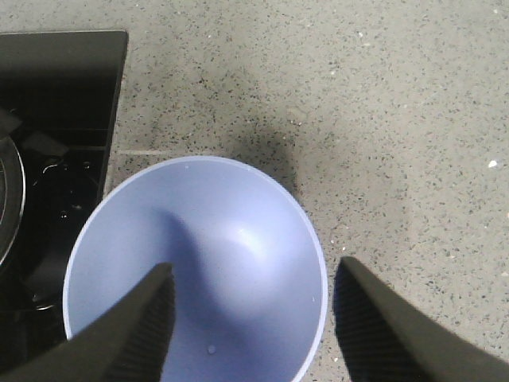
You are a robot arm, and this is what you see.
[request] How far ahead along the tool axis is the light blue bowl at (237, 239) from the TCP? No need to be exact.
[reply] The light blue bowl at (237, 239): 15 centimeters.
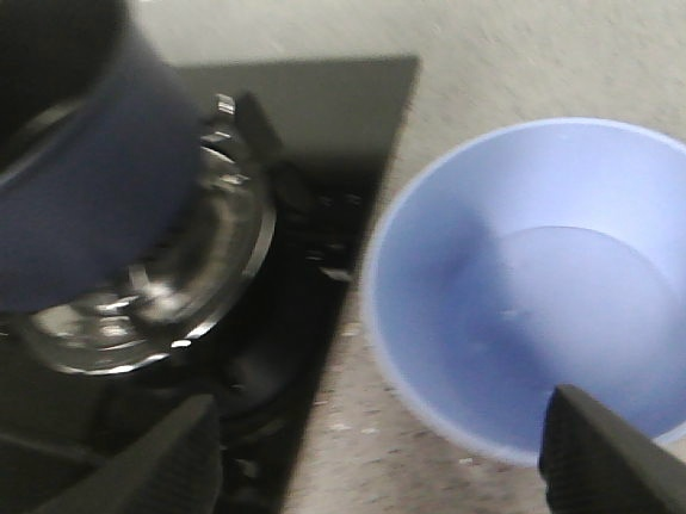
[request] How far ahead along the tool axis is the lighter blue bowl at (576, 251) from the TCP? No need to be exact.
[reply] The lighter blue bowl at (576, 251): 17 centimeters.
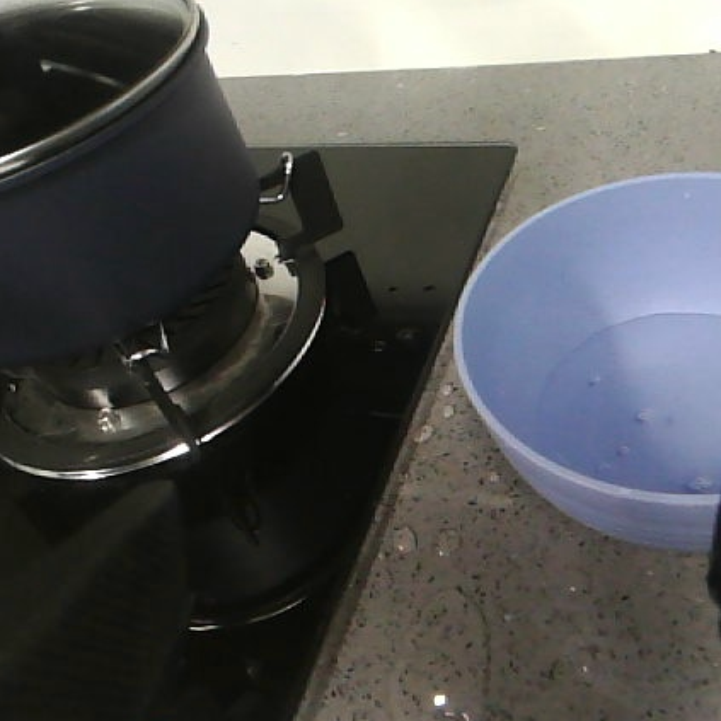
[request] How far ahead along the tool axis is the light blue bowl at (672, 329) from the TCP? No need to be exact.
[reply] The light blue bowl at (672, 329): 21 centimeters.
